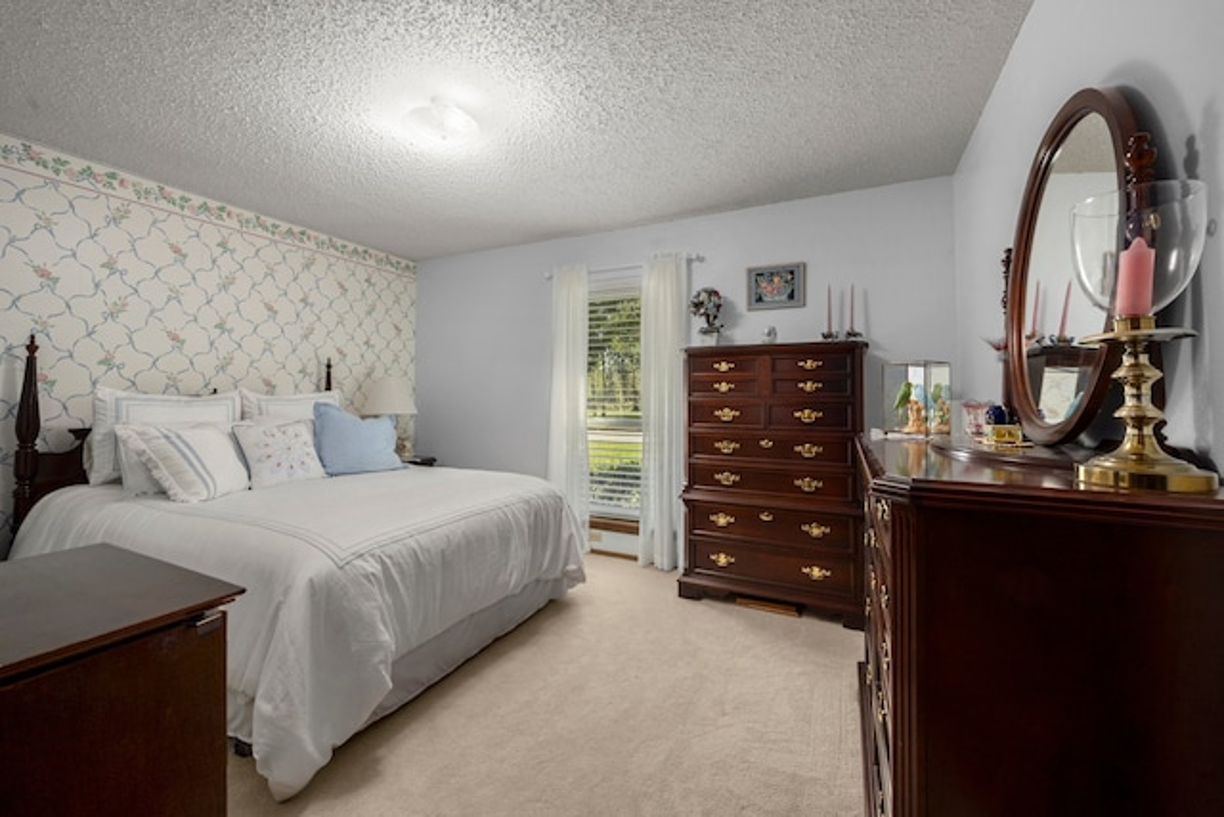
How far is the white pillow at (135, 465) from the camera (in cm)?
237.1
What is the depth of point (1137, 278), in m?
0.760
